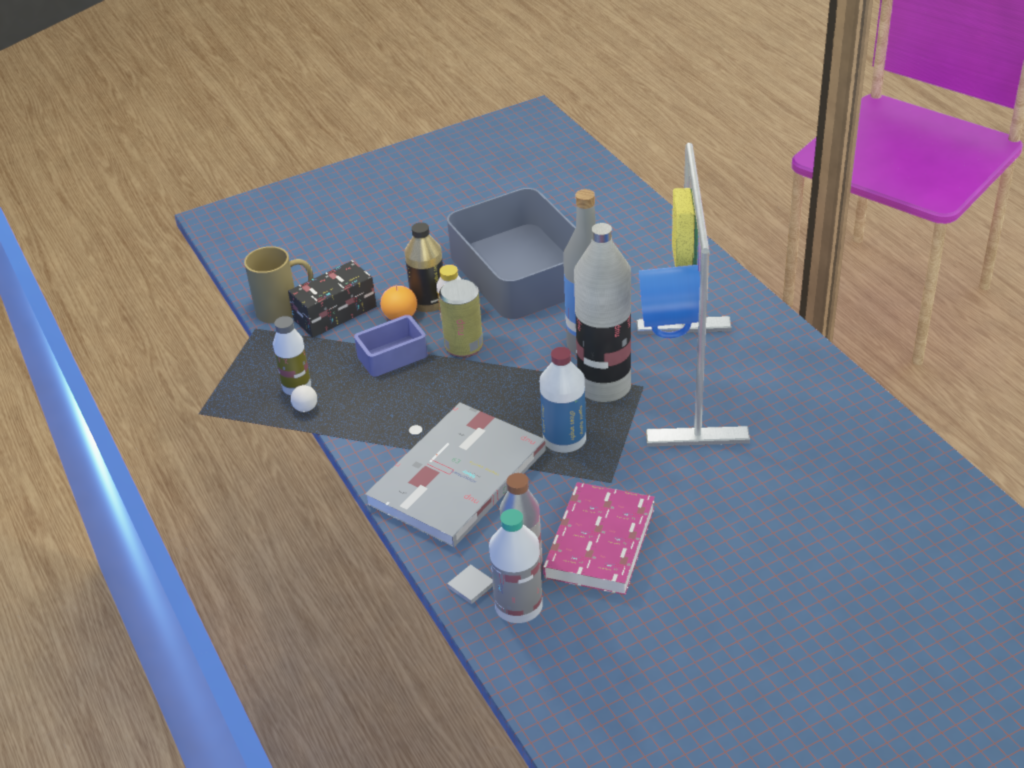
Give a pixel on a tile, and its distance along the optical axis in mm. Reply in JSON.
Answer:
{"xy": [470, 584], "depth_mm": 2039}

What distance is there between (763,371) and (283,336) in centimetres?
78.8

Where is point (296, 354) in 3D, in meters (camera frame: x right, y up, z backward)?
(-0.351, 0.048, -2.331)

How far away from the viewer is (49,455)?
3.551 m

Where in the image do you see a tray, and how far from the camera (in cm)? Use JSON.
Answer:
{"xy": [391, 345], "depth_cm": 246.3}

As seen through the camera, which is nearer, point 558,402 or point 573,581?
point 573,581

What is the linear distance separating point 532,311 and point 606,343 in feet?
0.964

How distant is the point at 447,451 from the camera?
7.305ft

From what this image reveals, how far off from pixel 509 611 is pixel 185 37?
148.66 inches

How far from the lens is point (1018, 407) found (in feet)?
11.445

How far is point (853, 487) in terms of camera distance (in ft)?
7.066

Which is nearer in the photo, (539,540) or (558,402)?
(539,540)

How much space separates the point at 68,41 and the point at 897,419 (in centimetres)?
393.6

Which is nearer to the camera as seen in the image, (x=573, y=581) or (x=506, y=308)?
(x=573, y=581)

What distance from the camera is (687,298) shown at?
2.109m

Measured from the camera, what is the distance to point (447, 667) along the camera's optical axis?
2990mm

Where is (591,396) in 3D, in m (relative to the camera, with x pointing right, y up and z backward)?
(0.129, -0.020, -2.329)

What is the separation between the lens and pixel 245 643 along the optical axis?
120.78 inches

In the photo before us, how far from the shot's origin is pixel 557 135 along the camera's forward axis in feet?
9.699
